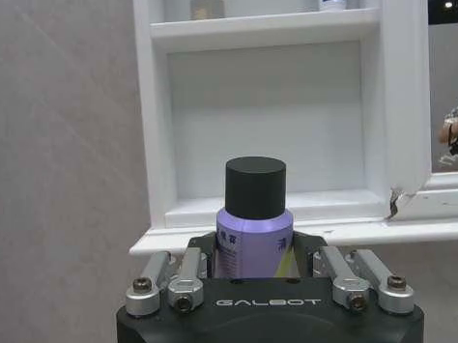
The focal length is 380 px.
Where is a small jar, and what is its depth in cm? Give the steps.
Location: (207, 7)
Opposite edges: (189, 6), (224, 6)
Size in pixels = 224 - 189 = 35 px
Physical size: about 4.4 cm
Distance from the camera = focal length * physical size / size in pixels = 380 * 4.4 / 35 = 47.8 cm
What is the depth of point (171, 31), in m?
0.436
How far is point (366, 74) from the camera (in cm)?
49.3
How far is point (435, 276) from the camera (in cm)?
53.1
